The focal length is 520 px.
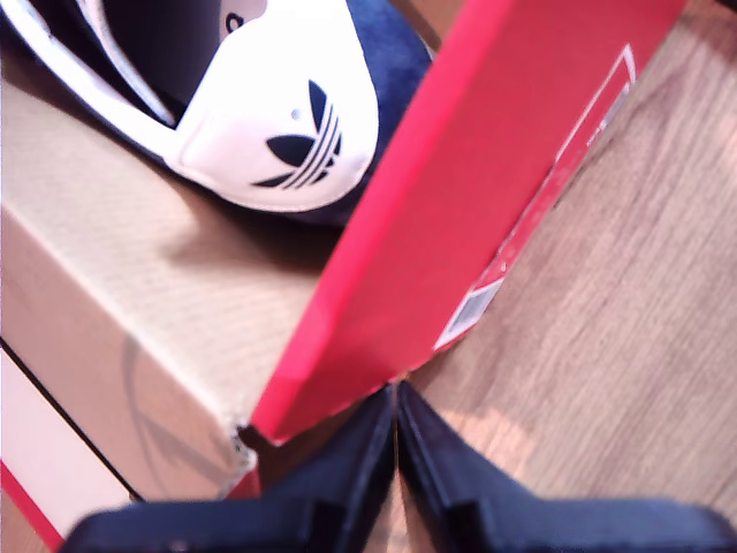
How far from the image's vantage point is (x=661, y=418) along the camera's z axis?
0.161m

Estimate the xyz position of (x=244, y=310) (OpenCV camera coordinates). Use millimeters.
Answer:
(-31, 5, 116)

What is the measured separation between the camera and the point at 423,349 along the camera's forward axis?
135mm

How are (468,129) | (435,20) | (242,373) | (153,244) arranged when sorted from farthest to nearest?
(435,20) > (153,244) > (242,373) > (468,129)

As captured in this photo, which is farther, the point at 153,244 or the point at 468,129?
the point at 153,244

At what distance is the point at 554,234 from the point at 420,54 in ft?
0.234

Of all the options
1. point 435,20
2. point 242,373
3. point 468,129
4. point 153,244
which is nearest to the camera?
point 468,129

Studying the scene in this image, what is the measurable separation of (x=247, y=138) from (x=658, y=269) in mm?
123

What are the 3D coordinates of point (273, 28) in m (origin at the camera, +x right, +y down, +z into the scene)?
(-0.023, -0.054, 0.110)

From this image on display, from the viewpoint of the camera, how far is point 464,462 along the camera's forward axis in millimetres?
89

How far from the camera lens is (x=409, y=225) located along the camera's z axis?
0.079 m

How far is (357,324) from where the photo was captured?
0.285ft

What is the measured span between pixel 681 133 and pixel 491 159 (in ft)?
0.302

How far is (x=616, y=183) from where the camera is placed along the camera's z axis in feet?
0.523

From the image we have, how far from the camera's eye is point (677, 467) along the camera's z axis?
0.525ft

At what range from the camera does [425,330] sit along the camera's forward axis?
0.125 m

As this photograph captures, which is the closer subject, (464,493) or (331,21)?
(464,493)

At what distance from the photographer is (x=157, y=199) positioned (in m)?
0.139

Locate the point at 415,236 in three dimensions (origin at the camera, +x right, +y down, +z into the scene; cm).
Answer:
(0.5, -0.8, 8.4)

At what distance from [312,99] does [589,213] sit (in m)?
0.097

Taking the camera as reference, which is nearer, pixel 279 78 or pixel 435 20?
pixel 279 78

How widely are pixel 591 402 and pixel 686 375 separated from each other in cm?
2.9

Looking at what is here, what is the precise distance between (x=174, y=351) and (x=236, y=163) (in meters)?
0.044
